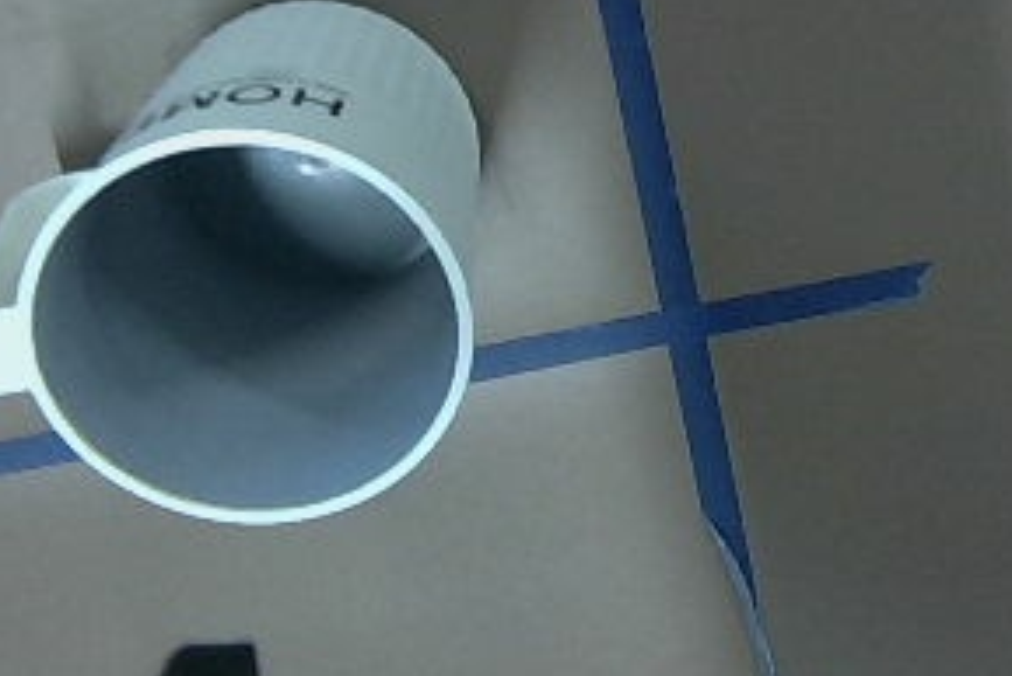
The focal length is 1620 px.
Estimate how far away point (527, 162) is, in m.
0.40
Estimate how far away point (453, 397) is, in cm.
30.6
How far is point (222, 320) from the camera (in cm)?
37.1
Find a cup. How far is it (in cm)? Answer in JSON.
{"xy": [246, 362], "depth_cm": 36.1}
